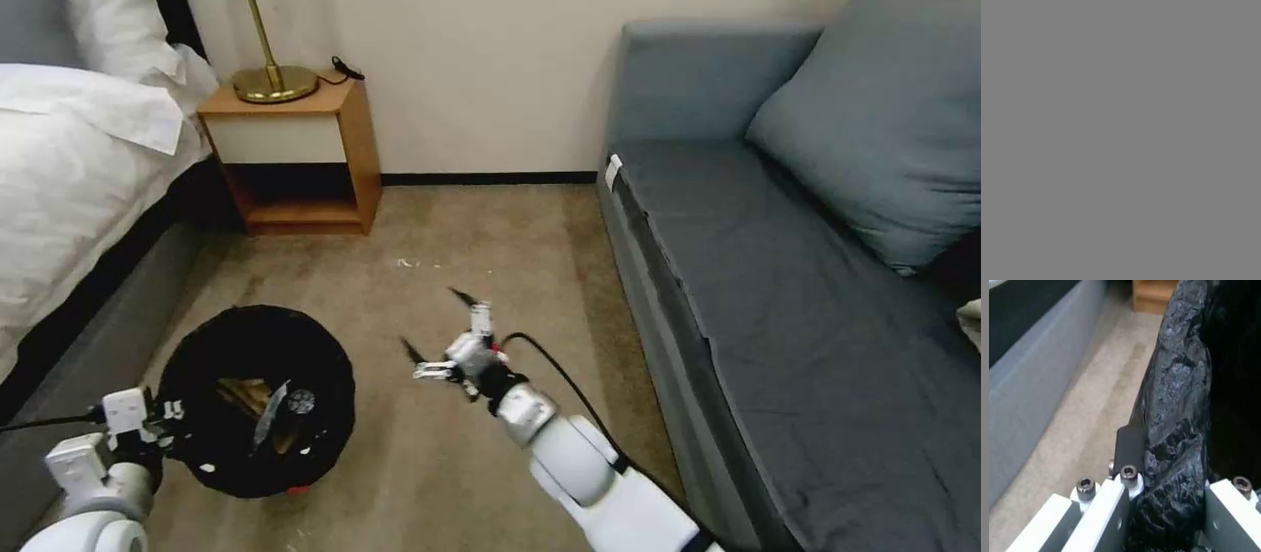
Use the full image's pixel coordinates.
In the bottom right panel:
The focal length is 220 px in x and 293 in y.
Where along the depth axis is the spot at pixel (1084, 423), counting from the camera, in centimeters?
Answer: 61.4 centimeters
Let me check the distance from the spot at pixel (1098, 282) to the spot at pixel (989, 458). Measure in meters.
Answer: 0.702 meters
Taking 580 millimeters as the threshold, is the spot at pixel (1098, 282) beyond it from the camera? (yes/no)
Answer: yes
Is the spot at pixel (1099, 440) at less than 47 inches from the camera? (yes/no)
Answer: yes
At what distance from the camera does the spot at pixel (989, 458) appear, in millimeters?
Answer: 448 millimeters
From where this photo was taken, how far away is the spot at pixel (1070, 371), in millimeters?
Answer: 707 millimeters
